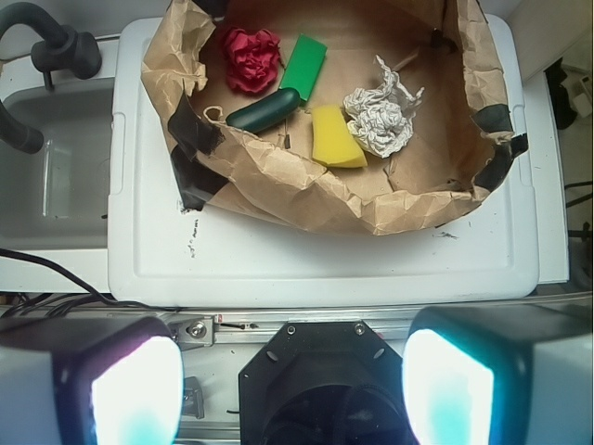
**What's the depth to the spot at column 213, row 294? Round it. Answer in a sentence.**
Measured from the camera, the spot at column 213, row 294 is 27 centimetres away.

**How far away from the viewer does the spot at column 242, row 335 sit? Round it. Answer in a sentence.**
Along the camera's viewing axis, the spot at column 242, row 335 is 27 centimetres out.

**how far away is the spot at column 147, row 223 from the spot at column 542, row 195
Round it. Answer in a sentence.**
The segment joining the spot at column 542, row 195 and the spot at column 147, row 223 has a length of 38 centimetres.

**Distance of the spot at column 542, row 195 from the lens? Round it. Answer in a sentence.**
The z-distance from the camera to the spot at column 542, row 195 is 28 centimetres.

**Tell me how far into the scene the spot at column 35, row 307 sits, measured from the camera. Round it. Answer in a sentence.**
From where the picture was taken, the spot at column 35, row 307 is about 28 centimetres away.

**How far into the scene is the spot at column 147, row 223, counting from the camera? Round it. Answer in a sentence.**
Looking through the camera, the spot at column 147, row 223 is about 28 centimetres away.

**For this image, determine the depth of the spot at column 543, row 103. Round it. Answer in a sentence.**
From the viewpoint of this photo, the spot at column 543, row 103 is 29 centimetres away.

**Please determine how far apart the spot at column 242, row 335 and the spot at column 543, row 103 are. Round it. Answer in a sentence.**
Measured point to point, the spot at column 242, row 335 and the spot at column 543, row 103 are 38 centimetres apart.

